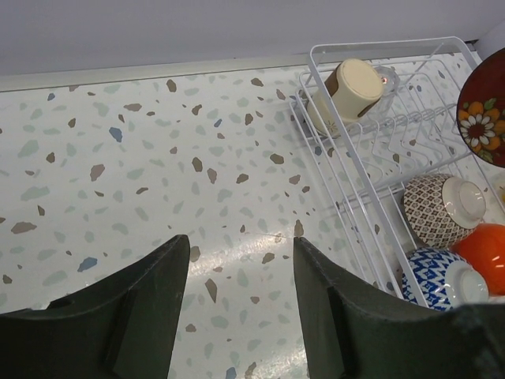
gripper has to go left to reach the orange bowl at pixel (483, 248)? No.
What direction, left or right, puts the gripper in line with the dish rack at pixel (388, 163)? Right.
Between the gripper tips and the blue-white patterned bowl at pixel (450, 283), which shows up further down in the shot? The blue-white patterned bowl at pixel (450, 283).
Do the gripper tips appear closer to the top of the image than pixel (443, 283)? Yes.
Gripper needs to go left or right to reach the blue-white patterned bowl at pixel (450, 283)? Right.
